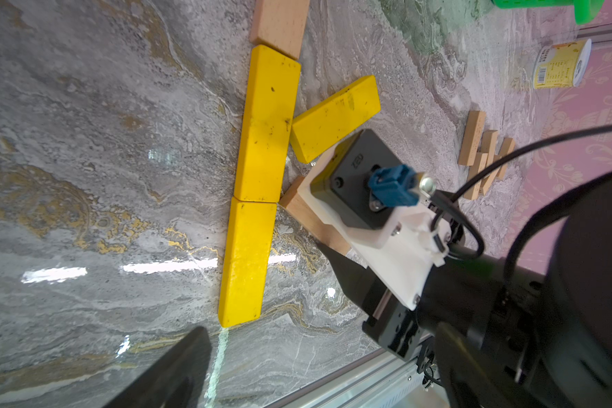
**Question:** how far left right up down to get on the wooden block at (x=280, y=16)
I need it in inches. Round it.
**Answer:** left 1 and up 5

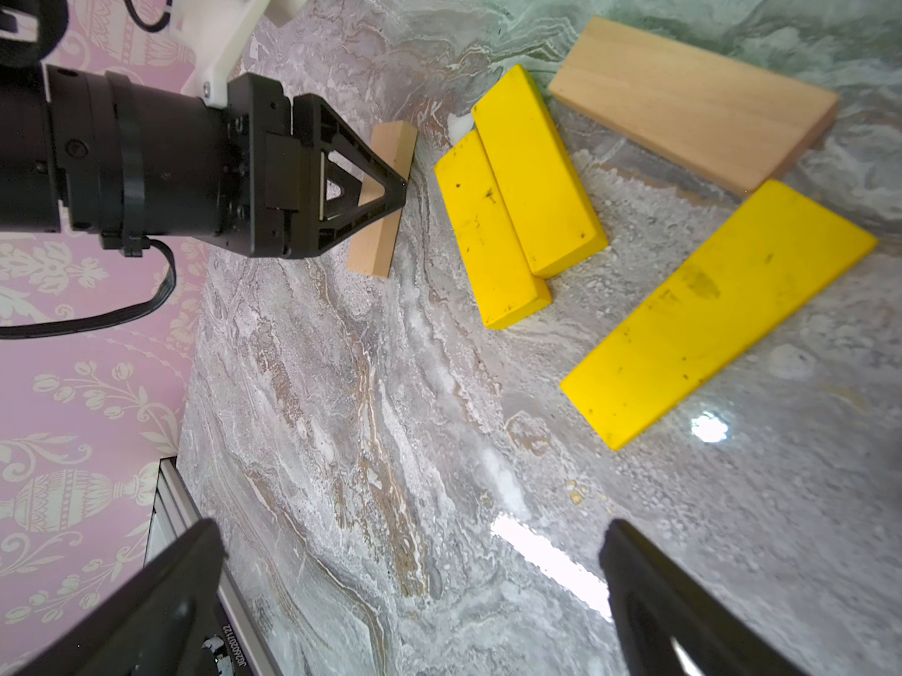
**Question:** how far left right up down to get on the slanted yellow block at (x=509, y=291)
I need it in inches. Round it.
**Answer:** right 2 and up 1

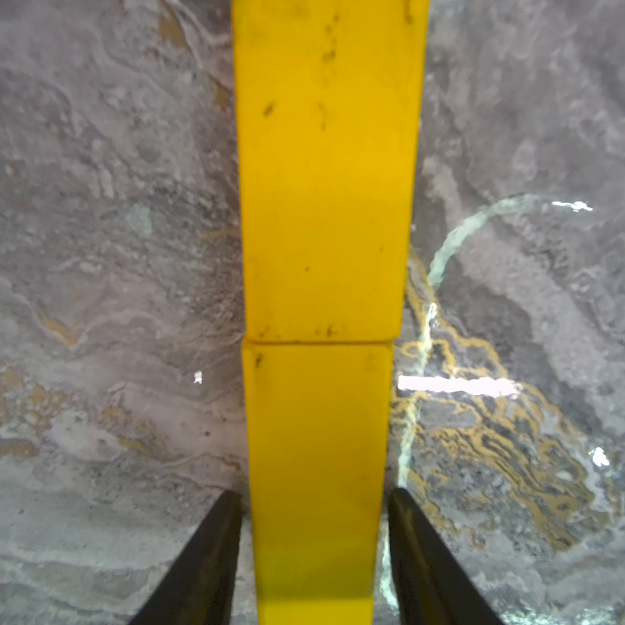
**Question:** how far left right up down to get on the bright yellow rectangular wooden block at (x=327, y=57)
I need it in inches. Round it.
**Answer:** right 0 and up 4

